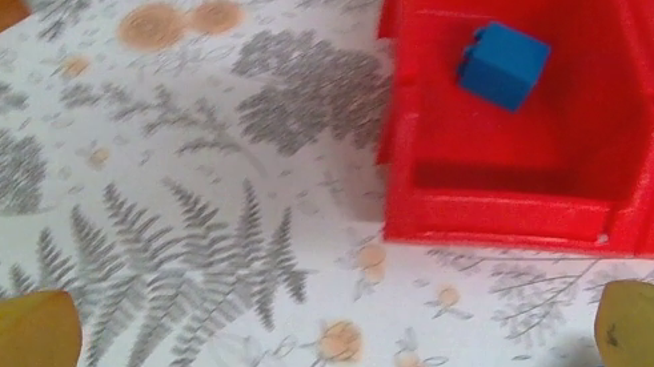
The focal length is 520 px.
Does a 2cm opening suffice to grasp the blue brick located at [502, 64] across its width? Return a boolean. False
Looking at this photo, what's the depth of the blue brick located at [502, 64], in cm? 29.2
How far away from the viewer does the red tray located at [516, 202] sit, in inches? 9.3
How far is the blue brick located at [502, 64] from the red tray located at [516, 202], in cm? 8.9
